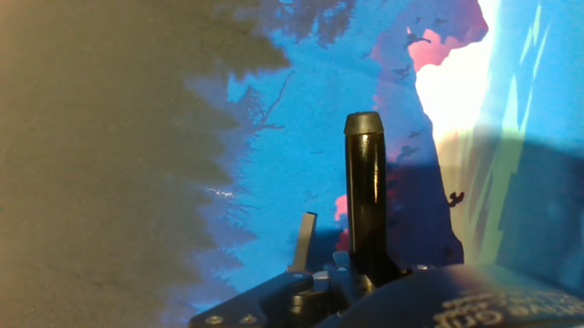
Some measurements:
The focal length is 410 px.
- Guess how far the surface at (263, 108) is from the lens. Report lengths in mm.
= 344
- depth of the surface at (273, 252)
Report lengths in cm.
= 33.8
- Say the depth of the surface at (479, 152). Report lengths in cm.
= 34.9
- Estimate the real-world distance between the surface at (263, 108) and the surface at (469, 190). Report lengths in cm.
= 18.6
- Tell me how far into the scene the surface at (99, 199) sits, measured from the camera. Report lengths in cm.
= 33.5
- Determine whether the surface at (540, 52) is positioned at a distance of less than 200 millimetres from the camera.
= no
